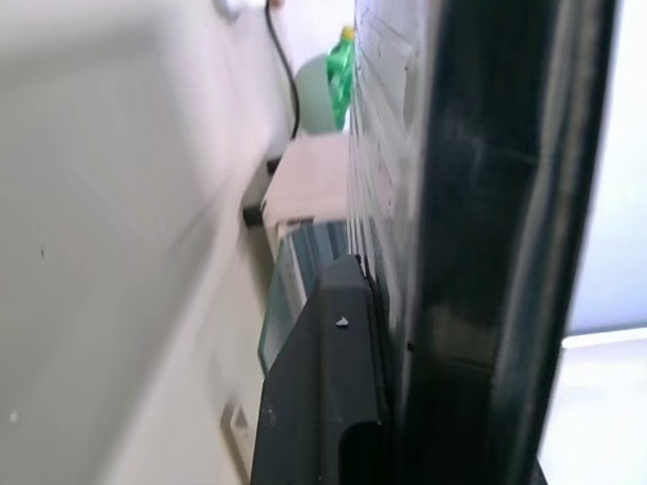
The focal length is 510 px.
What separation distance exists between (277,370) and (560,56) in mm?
49

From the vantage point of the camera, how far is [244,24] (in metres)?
0.483

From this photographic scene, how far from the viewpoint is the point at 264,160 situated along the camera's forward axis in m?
0.490

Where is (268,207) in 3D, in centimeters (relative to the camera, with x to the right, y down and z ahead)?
(-4.0, -2.6, 37.0)

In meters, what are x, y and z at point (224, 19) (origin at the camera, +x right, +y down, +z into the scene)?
(-0.083, -0.188, 0.419)

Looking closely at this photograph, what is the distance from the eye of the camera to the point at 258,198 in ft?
1.471

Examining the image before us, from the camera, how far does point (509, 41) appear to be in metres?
0.045

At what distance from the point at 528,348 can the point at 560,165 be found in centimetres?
1.9

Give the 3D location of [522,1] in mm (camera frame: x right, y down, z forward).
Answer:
(17, -21, 44)

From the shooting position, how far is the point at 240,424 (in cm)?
30.3

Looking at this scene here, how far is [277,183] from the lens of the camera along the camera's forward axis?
16.45 inches

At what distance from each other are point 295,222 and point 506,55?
32.1 centimetres

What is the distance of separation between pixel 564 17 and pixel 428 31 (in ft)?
0.040

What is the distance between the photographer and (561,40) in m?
0.043

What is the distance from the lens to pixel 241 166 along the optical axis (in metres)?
0.411

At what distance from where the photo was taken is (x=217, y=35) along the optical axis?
39.0 centimetres
